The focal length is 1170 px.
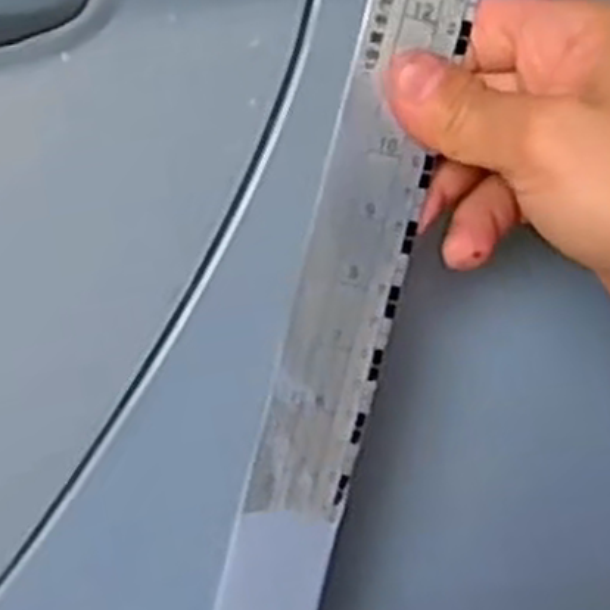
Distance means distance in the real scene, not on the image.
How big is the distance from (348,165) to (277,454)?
8.9 cm

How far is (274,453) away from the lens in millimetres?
358

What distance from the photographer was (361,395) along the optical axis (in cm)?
35.9

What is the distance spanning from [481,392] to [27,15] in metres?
0.211

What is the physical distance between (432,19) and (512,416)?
6.68 inches

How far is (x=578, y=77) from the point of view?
316mm

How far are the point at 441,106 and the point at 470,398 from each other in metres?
0.148

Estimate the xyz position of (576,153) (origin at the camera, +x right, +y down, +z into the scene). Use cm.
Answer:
(6.8, -3.8, 29.8)

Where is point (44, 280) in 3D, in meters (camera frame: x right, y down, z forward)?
(-0.281, -0.026, 1.250)

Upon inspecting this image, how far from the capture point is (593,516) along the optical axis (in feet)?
1.516

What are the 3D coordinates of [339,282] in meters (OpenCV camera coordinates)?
(0.010, -0.007, 0.347)

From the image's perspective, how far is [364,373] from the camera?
356 mm

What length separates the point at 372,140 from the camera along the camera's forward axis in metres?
0.339

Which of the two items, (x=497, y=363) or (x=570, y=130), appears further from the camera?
(x=497, y=363)

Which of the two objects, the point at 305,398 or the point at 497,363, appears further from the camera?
the point at 497,363

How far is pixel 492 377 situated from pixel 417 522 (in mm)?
62

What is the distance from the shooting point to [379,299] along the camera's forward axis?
1.150ft

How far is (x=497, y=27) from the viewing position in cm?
33.0

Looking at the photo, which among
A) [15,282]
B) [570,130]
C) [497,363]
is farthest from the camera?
[15,282]

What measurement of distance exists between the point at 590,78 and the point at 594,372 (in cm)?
15.3

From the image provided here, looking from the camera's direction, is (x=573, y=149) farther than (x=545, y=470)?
No

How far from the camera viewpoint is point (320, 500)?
14.39 inches

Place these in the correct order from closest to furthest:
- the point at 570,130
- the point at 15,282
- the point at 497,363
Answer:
the point at 570,130, the point at 497,363, the point at 15,282
